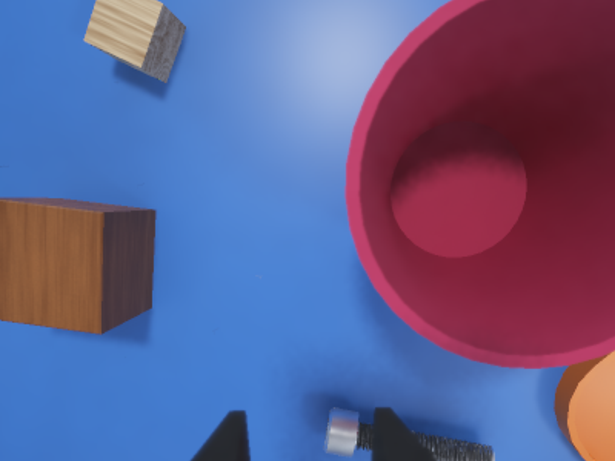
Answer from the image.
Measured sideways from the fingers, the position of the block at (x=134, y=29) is 5.8 cm to the left.
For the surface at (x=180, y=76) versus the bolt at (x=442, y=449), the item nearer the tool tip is the bolt at (x=442, y=449).
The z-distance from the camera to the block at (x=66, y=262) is 15.7 cm.
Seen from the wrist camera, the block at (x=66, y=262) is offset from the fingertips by 8.0 cm to the left.
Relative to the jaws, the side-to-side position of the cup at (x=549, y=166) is 8.2 cm to the right.
